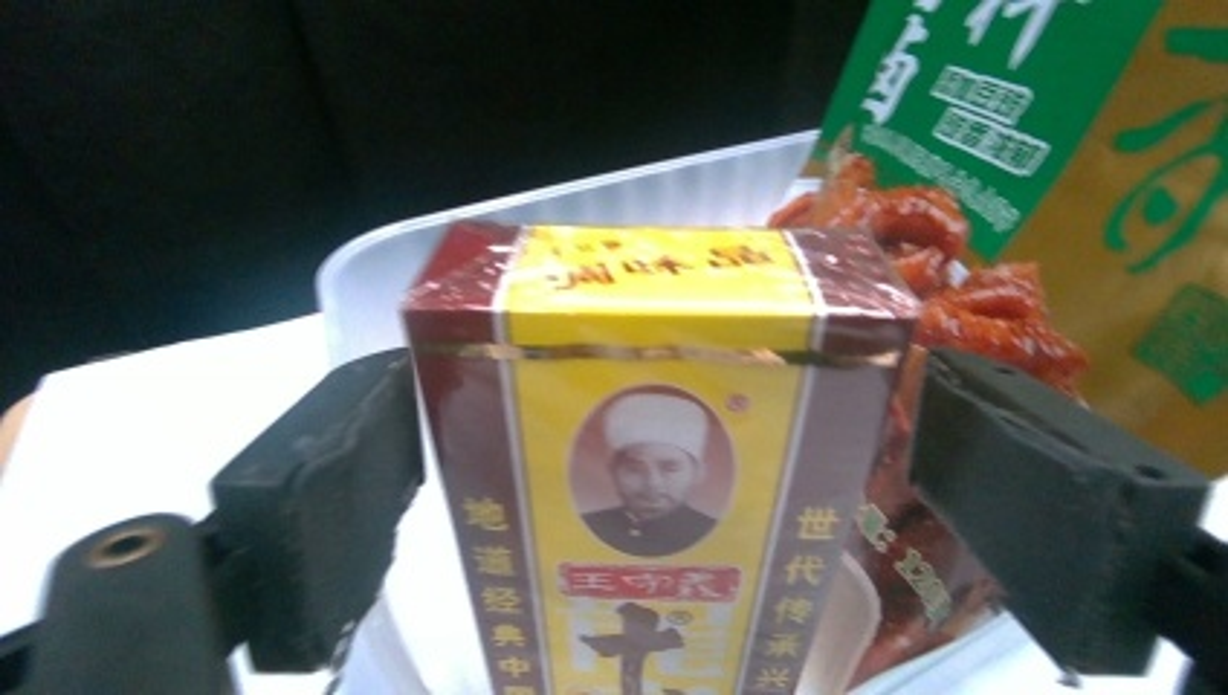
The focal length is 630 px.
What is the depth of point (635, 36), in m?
1.093
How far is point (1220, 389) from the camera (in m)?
0.088
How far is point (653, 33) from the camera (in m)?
1.104
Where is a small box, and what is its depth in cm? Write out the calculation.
Position in the image: (658, 363)
Edges: (438, 457), (870, 465)
Apparent size = sqrt((870 - 438)^2 + (465 - 457)^2) = 432 px
Actual size: about 5.5 cm
Distance from the camera = focal length * actual size / apparent size = 630 * 5.5 / 432 = 8.0 cm
